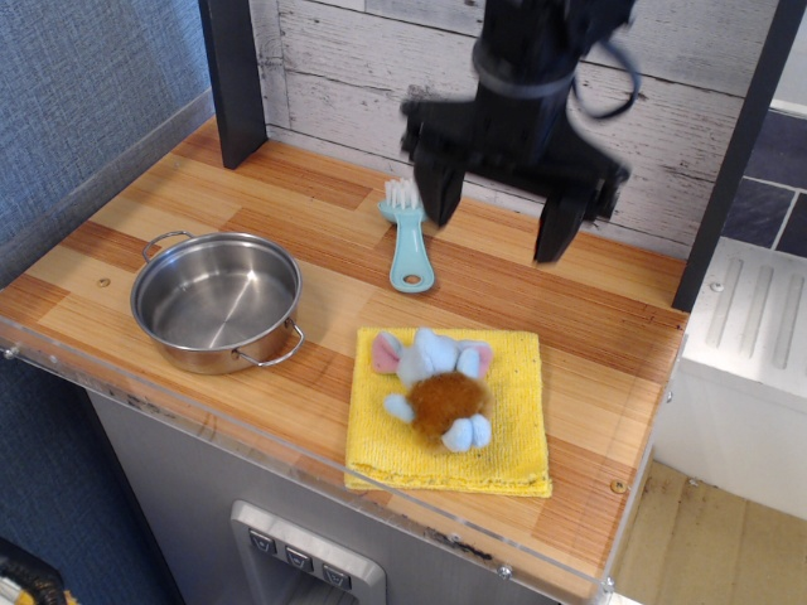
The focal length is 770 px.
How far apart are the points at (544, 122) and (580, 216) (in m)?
0.047
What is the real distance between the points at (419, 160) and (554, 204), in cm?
6.4
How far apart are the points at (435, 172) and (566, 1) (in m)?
0.113
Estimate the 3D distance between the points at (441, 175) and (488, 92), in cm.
5.6
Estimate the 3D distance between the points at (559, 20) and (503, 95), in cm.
4.0
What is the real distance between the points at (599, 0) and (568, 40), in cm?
1.6
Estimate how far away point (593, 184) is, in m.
0.330
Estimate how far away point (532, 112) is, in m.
0.301
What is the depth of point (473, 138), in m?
0.329
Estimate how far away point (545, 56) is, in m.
0.277
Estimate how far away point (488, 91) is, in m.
0.302
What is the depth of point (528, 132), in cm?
31.0
